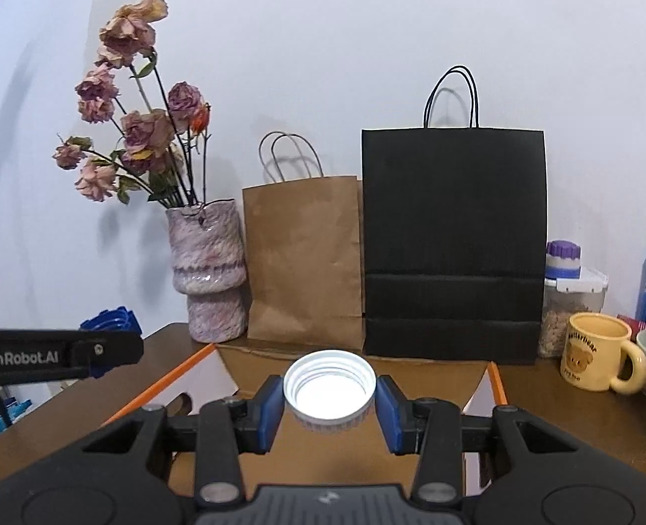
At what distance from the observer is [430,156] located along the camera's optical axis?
46.2 cm

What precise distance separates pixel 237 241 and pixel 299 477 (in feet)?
1.368

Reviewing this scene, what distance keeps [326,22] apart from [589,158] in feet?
1.648

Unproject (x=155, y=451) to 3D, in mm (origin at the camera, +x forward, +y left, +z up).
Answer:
(68, 38, -41)

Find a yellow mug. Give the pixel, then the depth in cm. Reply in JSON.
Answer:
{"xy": [595, 357], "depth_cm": 35.7}

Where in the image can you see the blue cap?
(112, 322)

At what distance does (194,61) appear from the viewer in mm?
638

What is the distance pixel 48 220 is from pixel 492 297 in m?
1.129

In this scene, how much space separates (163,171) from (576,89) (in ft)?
2.230

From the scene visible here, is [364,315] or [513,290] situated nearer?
[513,290]

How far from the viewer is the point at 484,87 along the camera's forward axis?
20.09 inches

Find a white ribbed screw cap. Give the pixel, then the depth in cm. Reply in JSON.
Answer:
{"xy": [329, 384], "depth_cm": 14.4}

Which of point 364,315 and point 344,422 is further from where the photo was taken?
point 364,315

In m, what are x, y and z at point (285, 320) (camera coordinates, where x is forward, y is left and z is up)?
(0.608, 0.063, -0.096)

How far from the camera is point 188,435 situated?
0.088 meters

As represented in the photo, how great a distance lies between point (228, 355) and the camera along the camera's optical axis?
438 millimetres

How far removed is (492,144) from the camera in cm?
43.1

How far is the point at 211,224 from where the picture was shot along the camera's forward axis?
576 millimetres

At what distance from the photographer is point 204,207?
0.564m
